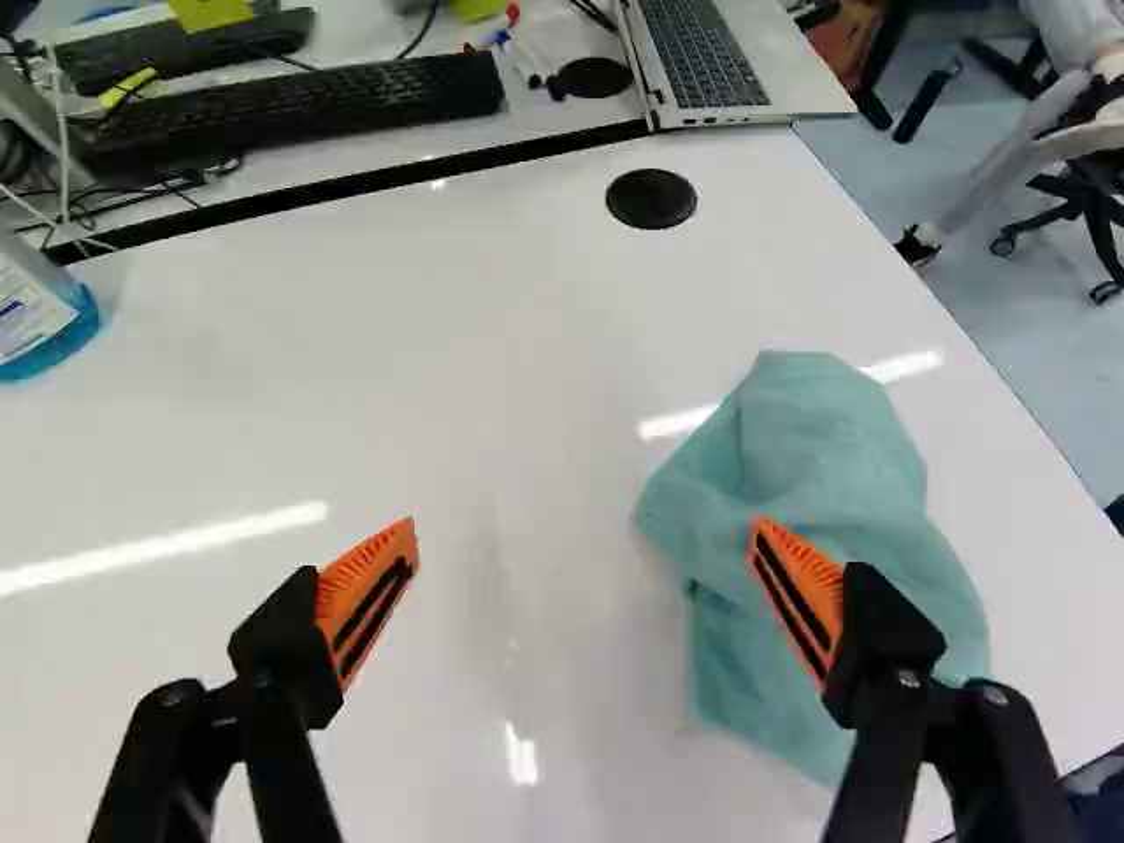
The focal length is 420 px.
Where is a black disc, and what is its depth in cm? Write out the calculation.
Location: (652, 197)
Endpoints: (605, 199), (698, 199)
Size in the image = 698 - 605 = 93 px
Real size ≈ 9.1 cm
Depth = focal length · real size / size in the image = 420 · 9.1 / 93 = 41.1 cm
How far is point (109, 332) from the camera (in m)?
0.355
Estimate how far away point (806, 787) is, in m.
0.215
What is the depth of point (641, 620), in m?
0.252
